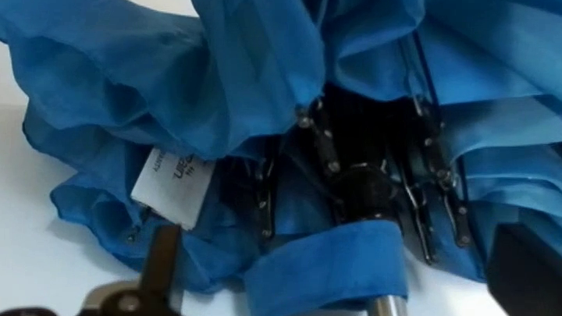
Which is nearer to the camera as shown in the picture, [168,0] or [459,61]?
[459,61]

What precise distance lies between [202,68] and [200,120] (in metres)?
0.036

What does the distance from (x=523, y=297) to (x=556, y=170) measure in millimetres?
120

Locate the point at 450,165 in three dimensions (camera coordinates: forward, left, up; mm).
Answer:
(230, -66, -3)

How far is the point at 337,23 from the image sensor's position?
0.193m

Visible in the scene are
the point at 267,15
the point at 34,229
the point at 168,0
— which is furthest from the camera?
the point at 168,0

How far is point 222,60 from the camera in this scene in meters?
0.208

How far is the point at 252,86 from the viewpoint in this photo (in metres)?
0.189

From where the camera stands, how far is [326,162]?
8.29 inches

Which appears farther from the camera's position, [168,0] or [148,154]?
[168,0]

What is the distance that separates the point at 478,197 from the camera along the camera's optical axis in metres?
0.244

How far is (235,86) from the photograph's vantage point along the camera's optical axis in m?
0.196

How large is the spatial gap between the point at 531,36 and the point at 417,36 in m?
0.041

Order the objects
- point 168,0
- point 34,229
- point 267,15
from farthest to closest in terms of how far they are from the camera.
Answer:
point 168,0, point 34,229, point 267,15

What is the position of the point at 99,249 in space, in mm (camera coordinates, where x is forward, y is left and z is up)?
(244, 80, -40)

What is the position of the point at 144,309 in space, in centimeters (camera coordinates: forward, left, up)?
(11.0, 2.7, -3.0)

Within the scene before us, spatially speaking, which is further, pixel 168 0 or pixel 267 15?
pixel 168 0

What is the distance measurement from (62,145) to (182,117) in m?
0.073

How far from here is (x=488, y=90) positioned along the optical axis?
0.728 feet

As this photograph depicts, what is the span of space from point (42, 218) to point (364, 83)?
157 mm

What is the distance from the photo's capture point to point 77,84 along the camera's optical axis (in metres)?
0.224

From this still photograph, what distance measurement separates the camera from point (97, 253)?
0.241 meters

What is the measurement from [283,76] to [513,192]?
126mm
